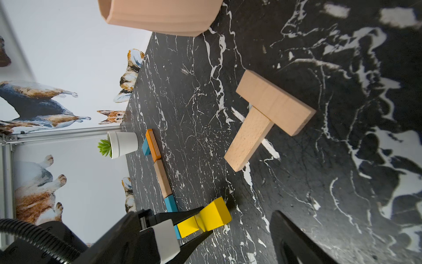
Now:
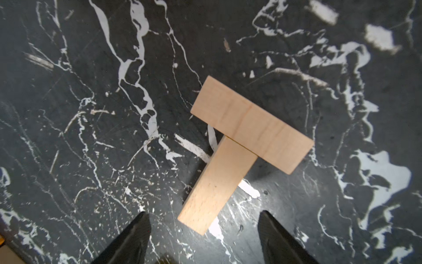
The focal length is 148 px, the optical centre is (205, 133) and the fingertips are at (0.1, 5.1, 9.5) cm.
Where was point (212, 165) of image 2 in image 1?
[243, 124]
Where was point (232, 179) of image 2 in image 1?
[254, 134]
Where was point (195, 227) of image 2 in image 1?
[232, 165]
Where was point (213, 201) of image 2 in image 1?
[242, 148]
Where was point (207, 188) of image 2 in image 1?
[240, 139]
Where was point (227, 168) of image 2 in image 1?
[251, 127]
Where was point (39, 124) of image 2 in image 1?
[179, 101]
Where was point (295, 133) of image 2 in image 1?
[295, 104]
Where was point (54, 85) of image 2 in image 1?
[187, 82]
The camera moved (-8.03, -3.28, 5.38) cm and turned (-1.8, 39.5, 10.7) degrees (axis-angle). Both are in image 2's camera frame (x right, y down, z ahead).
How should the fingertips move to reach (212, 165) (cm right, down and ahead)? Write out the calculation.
In image 1: (243, 124)
Lens distortion: small
With the camera's turn undone = (243, 124) rotated by (1.8, -39.5, -10.7) degrees = (133, 121)
Shift in x = 133 − 212 = -79 px
Pixels from centre = 133 − 205 = -72 px
Depth = (focal length × move right − pixels from centre × move ahead) ÷ shift = (148 × (-8.03) − (-72) × 5.38) ÷ (-79) = (-1188.44 − (-387.36)) ÷ (-79) = -801.08 ÷ (-79) = 10.1 cm
Right of the camera = (x − centre x) × depth ÷ focal length = (212 − 205) × 10.1 ÷ 148 = 0.5 cm
Down from the camera = (y − centre y) × depth ÷ focal length = (165 − 133) × 10.1 ÷ 148 = 2.2 cm
From the fingertips = (right, down, depth) − fingertips = (0.5, 2.2, 10.1) − (0.1, 5.1, 9.5) = (0.4, -2.9, 0.6) cm
Is that point where the fingertips would close? no
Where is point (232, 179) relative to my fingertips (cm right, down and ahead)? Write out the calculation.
In image 1: (254, 134)
Lens distortion: small
With the camera's turn undone = (254, 134) rotated by (1.8, -39.5, -10.7) degrees = (147, 130)
Shift in x = 147 − 232 = -85 px
Pixels from centre = 147 − 205 = -58 px
Depth = (focal length × move right − pixels from centre × move ahead) ÷ shift = (148 × (-8.03) − (-58) × 5.38) ÷ (-85) = (-1188.44 − (-312.04)) ÷ (-85) = -876.4 ÷ (-85) = 10.3 cm
Right of the camera ≈ 1.9 cm
Down from the camera ≈ 3.0 cm
From the fingertips = (right, down, depth) − fingertips = (1.9, 3.0, 10.3) − (0.1, 5.1, 9.5) = (1.8, -2.1, 0.8) cm
Is that point where the fingertips would close? no
